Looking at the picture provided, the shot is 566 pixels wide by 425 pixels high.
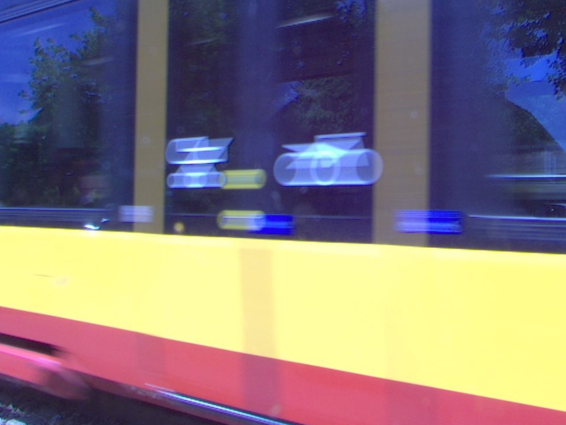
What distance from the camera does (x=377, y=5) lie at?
7.55 feet

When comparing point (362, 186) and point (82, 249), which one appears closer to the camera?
point (362, 186)

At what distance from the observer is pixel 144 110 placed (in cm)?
375

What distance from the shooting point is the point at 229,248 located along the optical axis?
2832 mm

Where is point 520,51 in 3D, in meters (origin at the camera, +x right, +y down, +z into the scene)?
(1.75, -1.14, 4.26)

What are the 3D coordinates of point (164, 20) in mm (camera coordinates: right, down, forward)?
(-588, -929, 3140)

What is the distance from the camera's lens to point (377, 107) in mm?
2308

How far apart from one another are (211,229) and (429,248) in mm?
1104

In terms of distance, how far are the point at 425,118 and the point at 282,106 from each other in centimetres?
61

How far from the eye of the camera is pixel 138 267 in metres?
3.26

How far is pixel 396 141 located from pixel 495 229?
1.67 ft

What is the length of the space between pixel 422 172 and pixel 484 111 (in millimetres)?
389

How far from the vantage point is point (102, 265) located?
3.48 m

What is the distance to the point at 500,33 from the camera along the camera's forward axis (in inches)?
173

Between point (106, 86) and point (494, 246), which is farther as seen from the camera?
point (106, 86)

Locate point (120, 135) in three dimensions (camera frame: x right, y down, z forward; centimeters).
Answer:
(-91, -42, 358)

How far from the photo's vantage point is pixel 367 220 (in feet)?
7.71

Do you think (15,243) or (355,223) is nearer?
(355,223)

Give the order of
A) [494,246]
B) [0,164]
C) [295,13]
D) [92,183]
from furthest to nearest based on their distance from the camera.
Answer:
[0,164], [92,183], [295,13], [494,246]

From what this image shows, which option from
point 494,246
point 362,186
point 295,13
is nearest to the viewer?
point 494,246

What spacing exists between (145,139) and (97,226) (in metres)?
0.53

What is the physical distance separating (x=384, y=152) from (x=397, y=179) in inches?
4.5

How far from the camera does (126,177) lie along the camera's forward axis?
3.70 m
